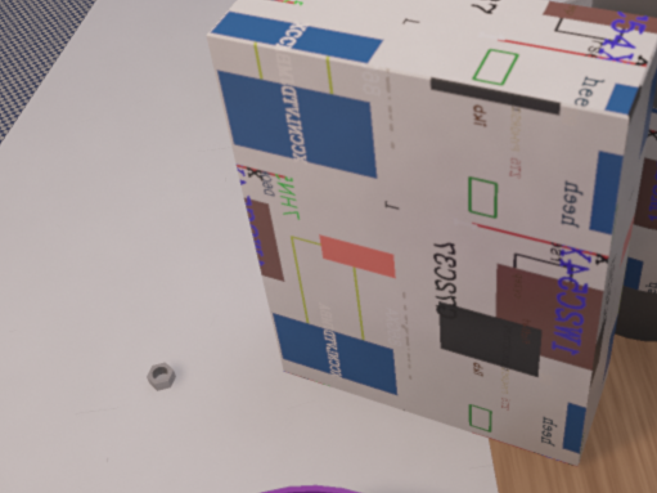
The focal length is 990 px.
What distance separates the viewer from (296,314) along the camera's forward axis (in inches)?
19.21

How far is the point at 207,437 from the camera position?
51.2cm

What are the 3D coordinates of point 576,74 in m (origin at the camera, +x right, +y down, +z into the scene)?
(0.085, -0.059, 0.336)

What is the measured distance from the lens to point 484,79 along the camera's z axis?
0.340 m

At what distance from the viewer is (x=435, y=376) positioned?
47.4 cm

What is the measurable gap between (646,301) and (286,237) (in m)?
0.191

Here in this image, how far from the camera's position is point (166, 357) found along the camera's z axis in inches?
21.65

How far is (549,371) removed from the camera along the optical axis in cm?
43.2

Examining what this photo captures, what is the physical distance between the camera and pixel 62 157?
677 millimetres

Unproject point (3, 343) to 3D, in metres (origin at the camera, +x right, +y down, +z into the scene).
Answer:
(-0.186, 0.055, 0.569)

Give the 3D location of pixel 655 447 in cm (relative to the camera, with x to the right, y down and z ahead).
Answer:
(15.9, 9.7, 48.0)

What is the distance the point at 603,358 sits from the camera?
1.510 ft

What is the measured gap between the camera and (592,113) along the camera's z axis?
1.064 ft

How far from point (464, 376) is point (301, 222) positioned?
10.8 cm
